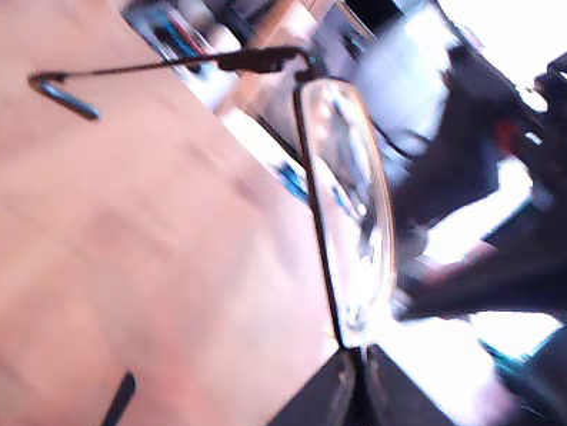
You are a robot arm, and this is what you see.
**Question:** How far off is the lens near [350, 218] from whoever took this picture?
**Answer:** roughly 12.6 cm

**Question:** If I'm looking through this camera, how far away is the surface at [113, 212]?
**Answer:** roughly 38.0 cm

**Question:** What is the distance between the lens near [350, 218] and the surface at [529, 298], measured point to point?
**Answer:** roughly 12.5 cm

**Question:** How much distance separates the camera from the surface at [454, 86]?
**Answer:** roughly 26.1 cm

